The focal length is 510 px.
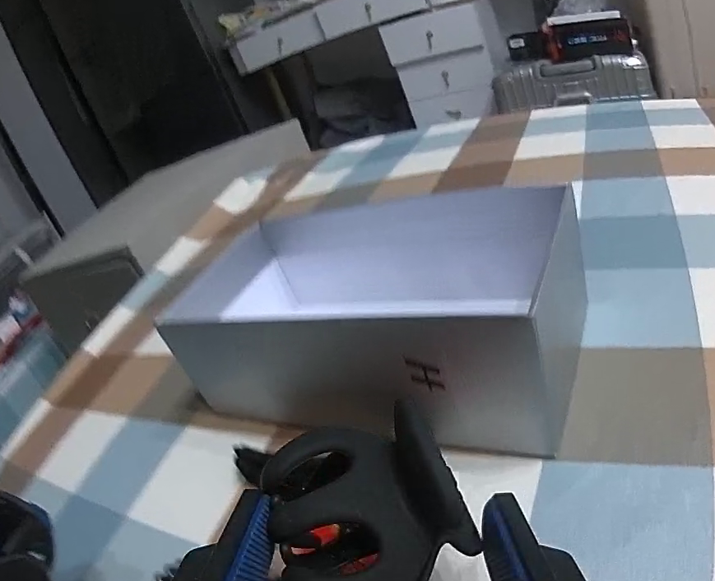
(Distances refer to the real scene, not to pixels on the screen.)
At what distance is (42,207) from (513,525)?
3553 millimetres

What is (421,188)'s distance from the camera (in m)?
0.44

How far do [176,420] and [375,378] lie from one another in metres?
0.15

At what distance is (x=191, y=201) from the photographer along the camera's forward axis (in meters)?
0.58

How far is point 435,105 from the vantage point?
5.693ft

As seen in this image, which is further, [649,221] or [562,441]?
[649,221]

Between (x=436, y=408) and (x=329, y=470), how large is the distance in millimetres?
80

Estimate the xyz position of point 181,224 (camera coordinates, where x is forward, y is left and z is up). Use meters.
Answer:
(0.566, 0.204, 0.082)

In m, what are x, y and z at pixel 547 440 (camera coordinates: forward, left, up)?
(0.164, -0.067, -0.052)

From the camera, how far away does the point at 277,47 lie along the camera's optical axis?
1784 millimetres

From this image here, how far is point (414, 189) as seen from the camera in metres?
0.44

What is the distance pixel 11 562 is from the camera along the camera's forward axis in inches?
3.90

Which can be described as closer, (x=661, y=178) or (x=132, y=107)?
(x=661, y=178)

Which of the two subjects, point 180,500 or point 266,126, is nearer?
point 180,500

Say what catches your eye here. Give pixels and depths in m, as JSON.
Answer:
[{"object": "silver box", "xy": [392, 327], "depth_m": 0.166}]

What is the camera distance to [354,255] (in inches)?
11.13

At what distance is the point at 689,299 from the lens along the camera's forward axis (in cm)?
20.5

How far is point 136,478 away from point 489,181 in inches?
13.26
